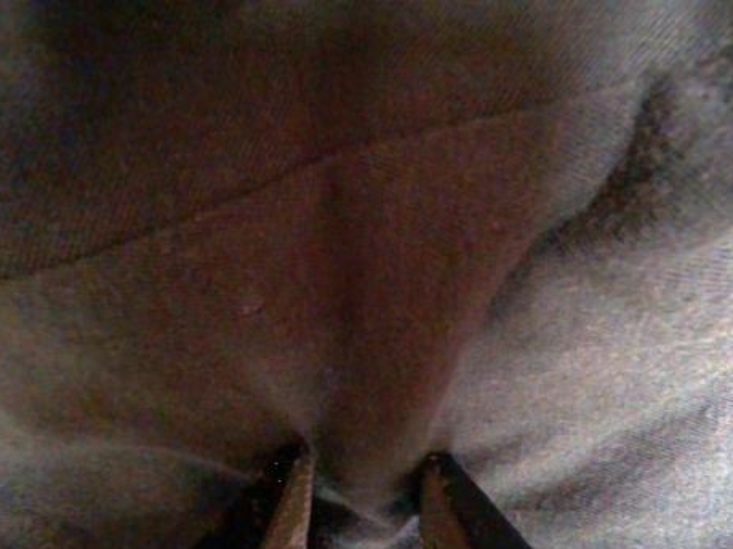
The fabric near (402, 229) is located 2in from the end effector's fingertips.
